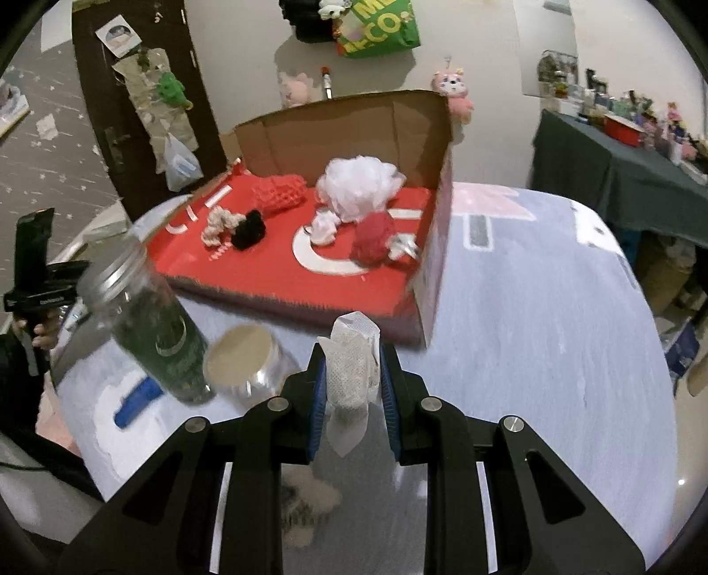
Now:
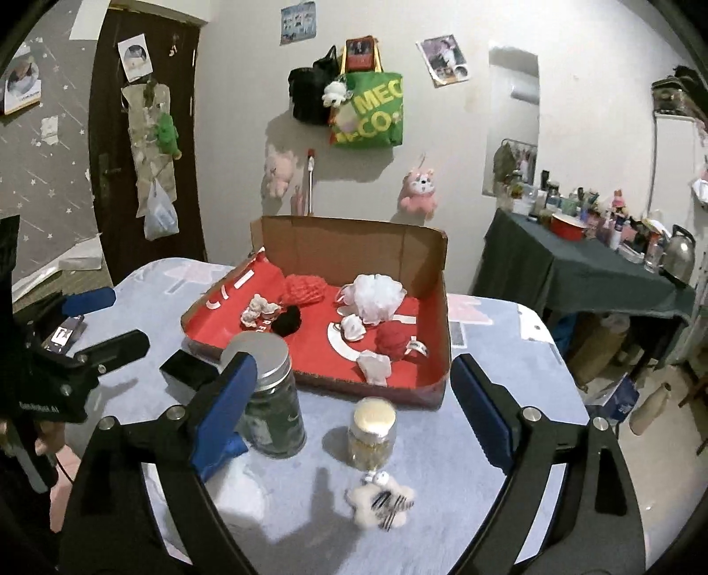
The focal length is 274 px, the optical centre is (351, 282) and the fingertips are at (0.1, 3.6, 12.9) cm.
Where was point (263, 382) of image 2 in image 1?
[108, 294]
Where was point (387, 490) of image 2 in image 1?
[290, 486]
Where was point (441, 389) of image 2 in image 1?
[410, 311]
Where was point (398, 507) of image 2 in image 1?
[296, 521]
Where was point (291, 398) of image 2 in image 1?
[150, 319]
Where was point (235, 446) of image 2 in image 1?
[147, 387]
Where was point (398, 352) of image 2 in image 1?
[373, 253]
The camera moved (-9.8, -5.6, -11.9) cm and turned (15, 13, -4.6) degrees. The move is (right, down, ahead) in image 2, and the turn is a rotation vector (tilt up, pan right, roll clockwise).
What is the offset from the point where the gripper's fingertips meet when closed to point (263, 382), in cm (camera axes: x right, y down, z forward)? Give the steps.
Same point in image 1: (108, 294)
Lens distortion: too large to triangulate
Estimated depth ≈ 18.3 cm
Right of the camera ≈ -6.4 cm
Down from the camera ≈ 7.3 cm
Offset = (right, down, depth) − fingertips = (-6.4, 7.3, 18.3) − (0.1, 3.6, 12.9) = (-6.5, 3.7, 5.4) cm
Would closing now pinch that exact spot? no
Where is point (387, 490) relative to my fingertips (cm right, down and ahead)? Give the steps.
Same point in image 1: (290, 486)
Lens distortion: too large to triangulate
Estimated depth ≈ 19.6 cm
Right of the camera ≈ 3.3 cm
Down from the camera ≈ 19.0 cm
Offset = (right, down, depth) − fingertips = (3.3, 19.0, 19.6) − (0.1, 3.6, 12.9) = (3.2, 15.4, 6.7) cm
Would closing now pinch that exact spot? no
